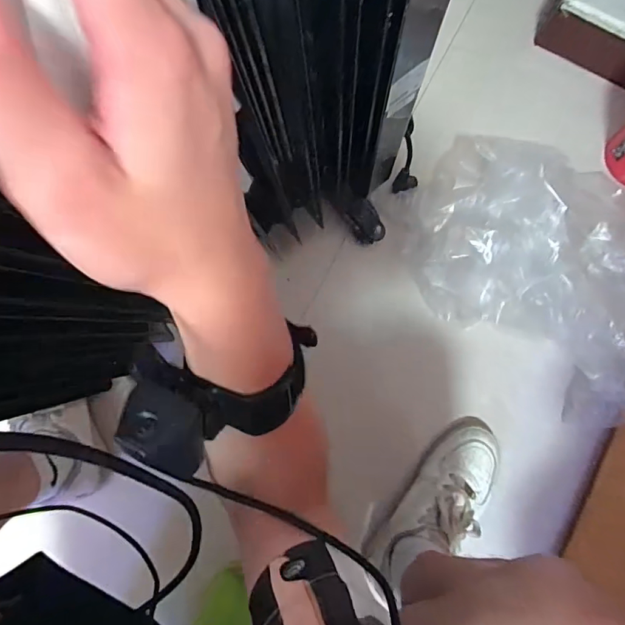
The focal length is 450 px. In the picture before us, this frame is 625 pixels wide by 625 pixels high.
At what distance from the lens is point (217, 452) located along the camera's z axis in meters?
0.32

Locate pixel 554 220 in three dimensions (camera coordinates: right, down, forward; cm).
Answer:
(33.6, -12.8, 60.2)

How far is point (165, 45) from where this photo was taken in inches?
4.79

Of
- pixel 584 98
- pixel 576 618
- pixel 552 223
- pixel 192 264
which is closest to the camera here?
pixel 192 264

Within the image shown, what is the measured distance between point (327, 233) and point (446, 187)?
0.639 feet

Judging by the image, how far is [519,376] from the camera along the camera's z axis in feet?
2.27

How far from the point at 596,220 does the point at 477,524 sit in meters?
0.44

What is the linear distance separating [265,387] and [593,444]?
65.2cm

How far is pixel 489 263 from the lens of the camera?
59.4 centimetres

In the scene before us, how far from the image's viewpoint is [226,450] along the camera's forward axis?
1.033 feet

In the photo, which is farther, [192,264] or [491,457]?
[491,457]

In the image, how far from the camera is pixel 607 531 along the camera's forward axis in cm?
63.7

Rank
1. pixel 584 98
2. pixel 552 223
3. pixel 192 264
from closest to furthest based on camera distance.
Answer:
pixel 192 264 < pixel 552 223 < pixel 584 98

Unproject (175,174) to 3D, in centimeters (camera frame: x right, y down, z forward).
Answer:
(-4.2, -4.3, 13.9)

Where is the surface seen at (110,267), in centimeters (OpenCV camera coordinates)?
(-6.4, -1.5, 14.7)

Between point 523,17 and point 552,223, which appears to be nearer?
point 552,223

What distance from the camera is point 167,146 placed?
0.438ft

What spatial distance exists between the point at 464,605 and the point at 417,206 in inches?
19.57

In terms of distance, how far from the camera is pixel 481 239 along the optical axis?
1.918 ft

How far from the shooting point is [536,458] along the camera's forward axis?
70.2 cm

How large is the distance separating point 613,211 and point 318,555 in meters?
0.55

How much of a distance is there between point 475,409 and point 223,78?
2.230 feet

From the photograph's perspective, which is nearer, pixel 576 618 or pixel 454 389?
pixel 576 618
